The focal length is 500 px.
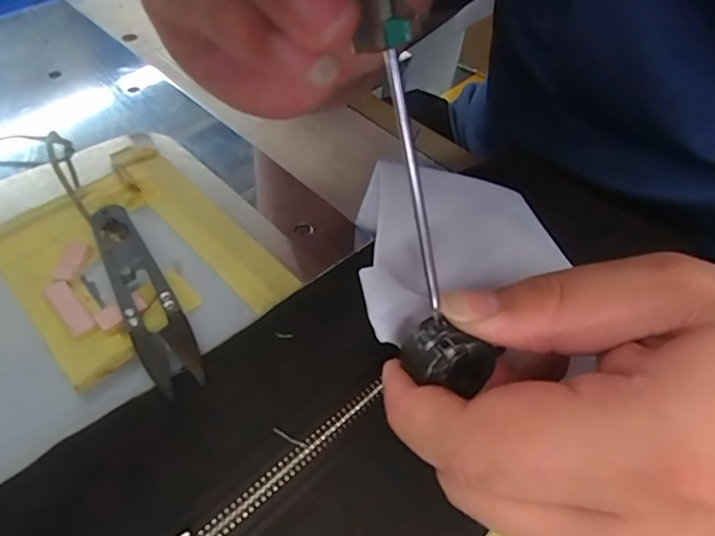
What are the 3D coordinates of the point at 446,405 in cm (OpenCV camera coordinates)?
(2.3, 3.6, 13.0)

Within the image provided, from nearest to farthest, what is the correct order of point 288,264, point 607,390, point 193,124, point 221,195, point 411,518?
point 607,390 < point 411,518 < point 288,264 < point 221,195 < point 193,124

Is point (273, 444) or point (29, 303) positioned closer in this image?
point (273, 444)

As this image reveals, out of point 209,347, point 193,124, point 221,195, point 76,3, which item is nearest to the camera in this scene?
point 209,347

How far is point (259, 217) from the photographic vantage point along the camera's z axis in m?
0.246

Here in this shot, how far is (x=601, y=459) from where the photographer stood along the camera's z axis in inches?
4.23

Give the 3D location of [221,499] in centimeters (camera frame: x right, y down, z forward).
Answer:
(-4.6, 7.7, 16.3)

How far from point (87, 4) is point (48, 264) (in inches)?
11.65

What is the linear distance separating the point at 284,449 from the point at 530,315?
9.6 centimetres

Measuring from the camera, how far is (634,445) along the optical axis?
4.17 inches

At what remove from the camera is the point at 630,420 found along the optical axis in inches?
4.24

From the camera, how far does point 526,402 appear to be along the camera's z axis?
0.119 m

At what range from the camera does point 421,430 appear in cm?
13.0

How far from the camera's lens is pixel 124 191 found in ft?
0.823

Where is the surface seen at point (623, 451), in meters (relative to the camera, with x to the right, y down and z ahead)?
(0.055, 0.038, 0.106)

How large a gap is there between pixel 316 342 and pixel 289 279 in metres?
0.038

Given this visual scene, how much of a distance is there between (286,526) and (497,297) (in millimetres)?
99

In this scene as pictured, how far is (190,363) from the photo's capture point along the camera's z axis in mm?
193

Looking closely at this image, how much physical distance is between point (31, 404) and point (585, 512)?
186 millimetres

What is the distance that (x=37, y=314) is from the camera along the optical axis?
20.7 cm

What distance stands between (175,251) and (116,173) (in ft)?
0.210

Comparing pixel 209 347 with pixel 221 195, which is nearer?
pixel 209 347

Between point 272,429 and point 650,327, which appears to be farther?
point 272,429
